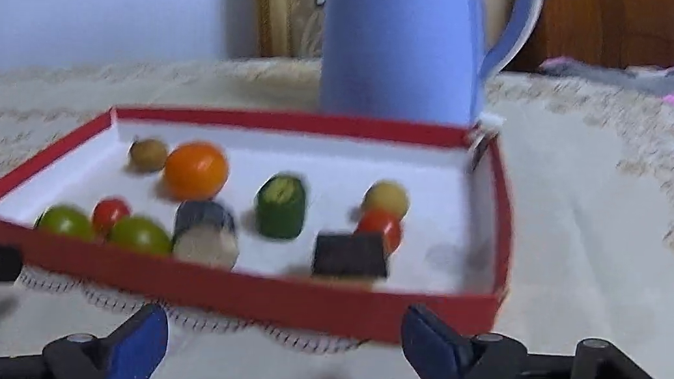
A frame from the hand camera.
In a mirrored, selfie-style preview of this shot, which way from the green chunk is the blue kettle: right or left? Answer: left
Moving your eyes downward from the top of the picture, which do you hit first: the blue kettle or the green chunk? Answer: the blue kettle
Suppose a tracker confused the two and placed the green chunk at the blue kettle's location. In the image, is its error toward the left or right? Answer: right
